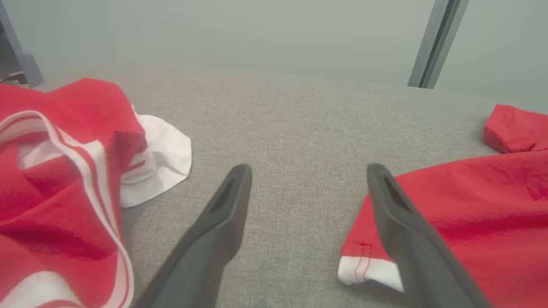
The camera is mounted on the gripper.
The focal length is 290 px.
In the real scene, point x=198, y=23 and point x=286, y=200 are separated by 22.8 inches, point to point.
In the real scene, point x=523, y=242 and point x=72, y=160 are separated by 10.4 inches, point to point.
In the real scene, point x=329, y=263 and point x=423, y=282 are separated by 4.5 inches, point to point.
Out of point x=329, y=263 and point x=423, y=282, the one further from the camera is point x=329, y=263.
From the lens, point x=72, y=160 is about 6.4 inches away.
